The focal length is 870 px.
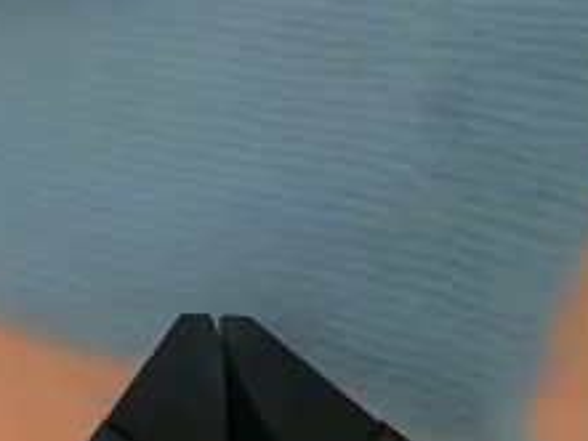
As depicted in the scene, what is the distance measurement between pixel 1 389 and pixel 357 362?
0.060 meters

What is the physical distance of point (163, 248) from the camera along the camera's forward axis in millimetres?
133

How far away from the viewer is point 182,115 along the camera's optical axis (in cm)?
12.9

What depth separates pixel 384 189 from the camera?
127 mm

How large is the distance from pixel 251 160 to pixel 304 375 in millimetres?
47

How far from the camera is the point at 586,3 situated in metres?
0.119

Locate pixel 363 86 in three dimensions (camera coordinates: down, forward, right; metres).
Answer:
(-0.019, 0.125, 0.009)

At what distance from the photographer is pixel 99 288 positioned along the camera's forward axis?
135 millimetres

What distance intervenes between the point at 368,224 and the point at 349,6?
0.102 feet

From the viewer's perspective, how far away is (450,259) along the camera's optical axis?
0.127 metres

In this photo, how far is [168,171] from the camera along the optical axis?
0.428 feet

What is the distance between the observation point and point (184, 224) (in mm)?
132

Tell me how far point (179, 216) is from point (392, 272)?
33 mm

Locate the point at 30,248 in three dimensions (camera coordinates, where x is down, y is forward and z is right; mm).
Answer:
(5, 135, -43)

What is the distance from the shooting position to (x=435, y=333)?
129 millimetres

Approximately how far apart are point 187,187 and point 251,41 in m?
0.024

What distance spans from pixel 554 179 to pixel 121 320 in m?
0.067

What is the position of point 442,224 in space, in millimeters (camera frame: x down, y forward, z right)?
(0, 126, 20)
